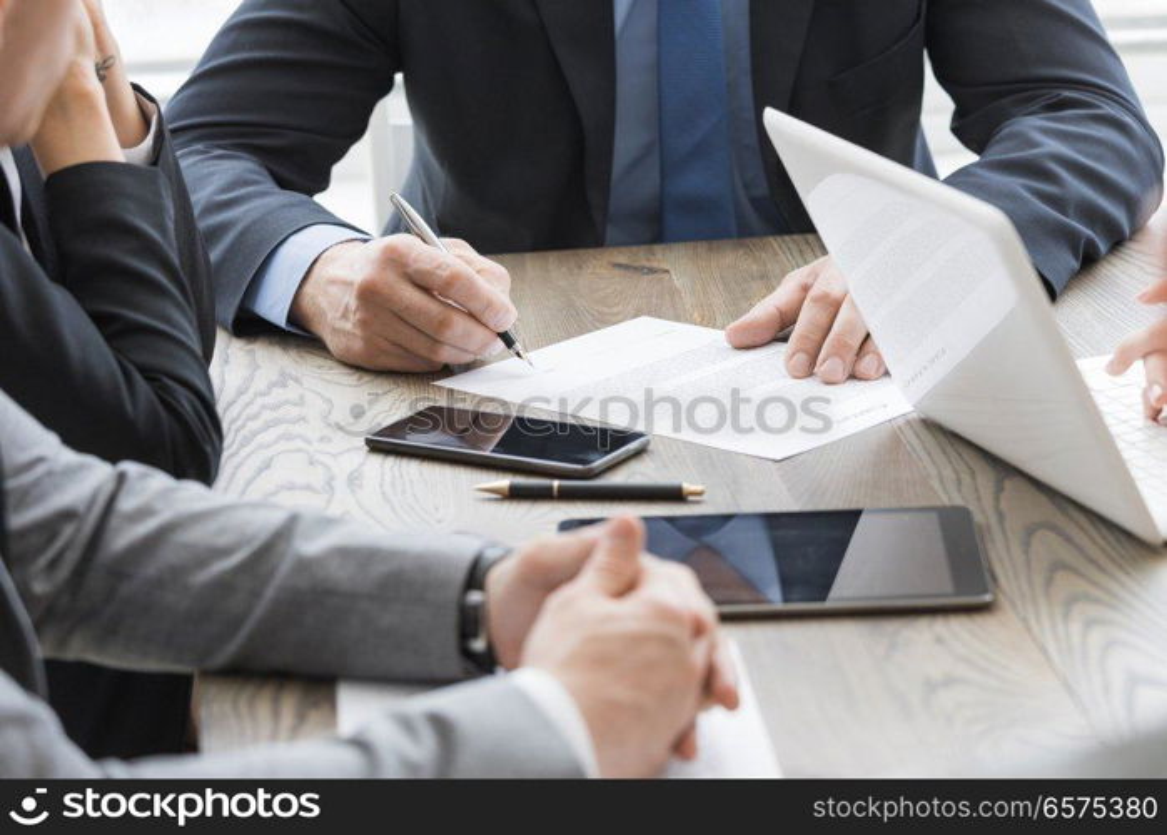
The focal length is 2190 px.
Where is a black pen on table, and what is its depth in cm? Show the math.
Position in the image: (591, 490)
Endpoints: (474, 488), (703, 493)
Size in the image = sqrt((703 - 474)^2 + (493 - 488)^2) = 229 px
True size ≈ 13.0 cm
Distance = focal length * true size / size in the image = 2190 * 13.0 / 229 = 124.3 cm
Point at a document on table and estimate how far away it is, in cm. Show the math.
Position in the image: (687, 388)
Endpoints: (443, 381), (907, 411)
Size in the image = sqrt((907 - 443)^2 + (411 - 381)^2) = 465 px
True size ≈ 30.0 cm
Distance = focal length * true size / size in the image = 2190 * 30.0 / 465 = 141.3 cm
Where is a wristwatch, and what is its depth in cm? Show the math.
Position in the image: (478, 612)
Endpoints: (474, 668), (486, 546)
Size in the image = sqrt((486 - 474)^2 + (668 - 546)^2) = 123 px
True size ≈ 6.0 cm
Distance = focal length * true size / size in the image = 2190 * 6.0 / 123 = 106.8 cm
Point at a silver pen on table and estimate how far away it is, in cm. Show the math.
Position in the image: (438, 244)
Endpoints: (393, 192), (531, 366)
Size in the image = sqrt((531 - 393)^2 + (366 - 192)^2) = 222 px
True size ≈ 15.5 cm
Distance = focal length * true size / size in the image = 2190 * 15.5 / 222 = 152.9 cm
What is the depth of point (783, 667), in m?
1.06
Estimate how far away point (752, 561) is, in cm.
114.5
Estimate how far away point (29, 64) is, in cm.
132.8
